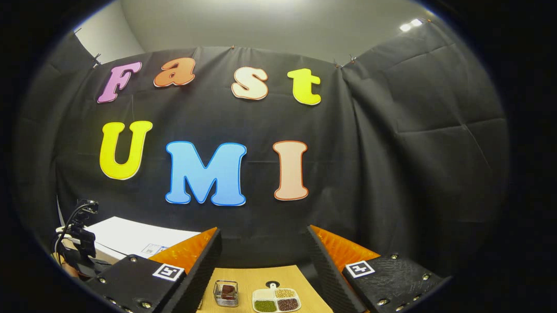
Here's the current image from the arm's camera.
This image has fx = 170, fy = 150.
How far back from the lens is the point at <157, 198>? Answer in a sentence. The camera is 507 mm from the point at <157, 198>.
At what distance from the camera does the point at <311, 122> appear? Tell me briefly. Somewhere near 800 mm.
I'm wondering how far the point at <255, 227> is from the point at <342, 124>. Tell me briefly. ~704 mm
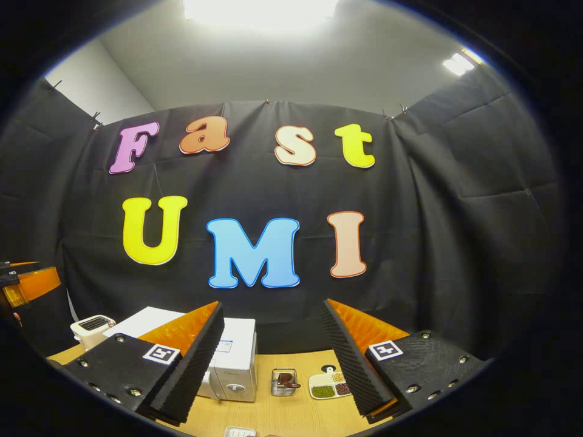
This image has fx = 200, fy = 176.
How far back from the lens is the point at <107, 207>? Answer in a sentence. The camera is 541 mm from the point at <107, 207>.
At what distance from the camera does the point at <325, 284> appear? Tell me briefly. Somewhere near 692 mm.
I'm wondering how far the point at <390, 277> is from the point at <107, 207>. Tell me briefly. ~1270 mm
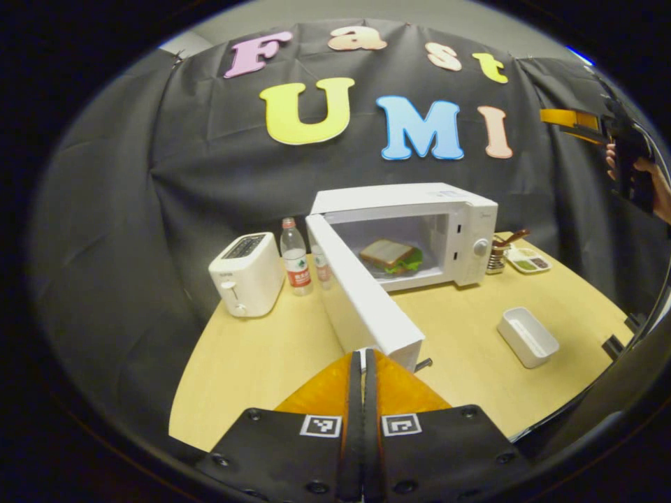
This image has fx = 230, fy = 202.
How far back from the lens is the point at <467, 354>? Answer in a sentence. The camera is 343 mm from the point at <467, 354>.
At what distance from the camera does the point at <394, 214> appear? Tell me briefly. Somewhere near 465 mm.
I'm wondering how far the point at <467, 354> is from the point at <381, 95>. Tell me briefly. ~975 mm
